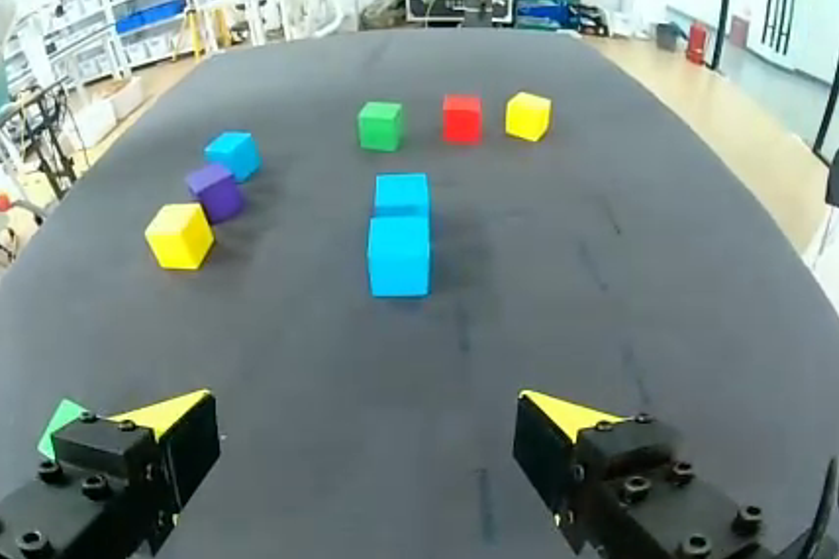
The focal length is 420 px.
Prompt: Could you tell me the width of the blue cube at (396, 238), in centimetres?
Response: 3 centimetres

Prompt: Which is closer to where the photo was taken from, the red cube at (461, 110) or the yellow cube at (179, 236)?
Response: It looks like the yellow cube is nearer.

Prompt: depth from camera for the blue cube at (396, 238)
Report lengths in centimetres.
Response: Its depth is about 21 centimetres.

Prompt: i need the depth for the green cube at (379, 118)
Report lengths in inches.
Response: 12 inches from the camera.

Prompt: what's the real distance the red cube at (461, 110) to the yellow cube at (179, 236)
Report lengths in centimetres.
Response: Just about 23 centimetres.

